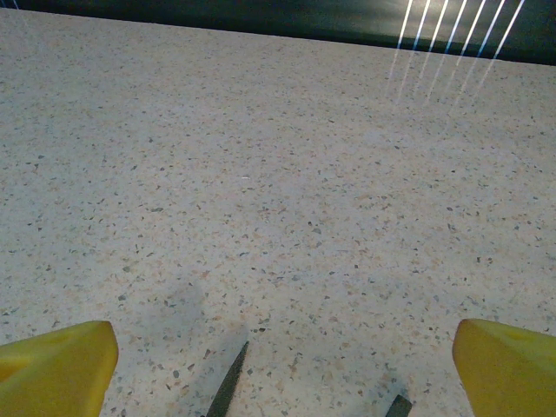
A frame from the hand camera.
Question: Compute the depth of the point at (7, 223) in camera coordinates.
1) 20.5 cm
2) 4.6 cm
3) 2.1 cm
4) 9.7 cm
Answer: 1

Question: Which is farther away in this picture, the point at (76, 39) or the point at (47, 274)?
1) the point at (76, 39)
2) the point at (47, 274)
Answer: 1

Question: Where along the depth axis is the point at (385, 226), counting from the camera?
1) 4.4 cm
2) 9.7 cm
3) 2.0 cm
4) 21.1 cm
Answer: 4

Question: Between the point at (510, 93) and the point at (7, 223), how far is it?
1) 29.2 cm
2) 42.3 cm
3) 20.1 cm
Answer: 2

Question: Give me the depth of the point at (510, 93).
1) 49.5 cm
2) 32.3 cm
3) 75.9 cm
4) 21.1 cm
Answer: 2

Question: The point at (452, 19) and the point at (305, 179): which of them is farther from the lens?
1) the point at (305, 179)
2) the point at (452, 19)
Answer: 2

Question: distance the point at (76, 39) and the point at (305, 179)
1) 14.7 cm
2) 22.1 cm
3) 33.3 cm
Answer: 3

Question: I'd like to know the distance between the point at (47, 274) and the point at (452, 19).
1) 19.6 cm
2) 29.5 cm
3) 44.4 cm
Answer: 3

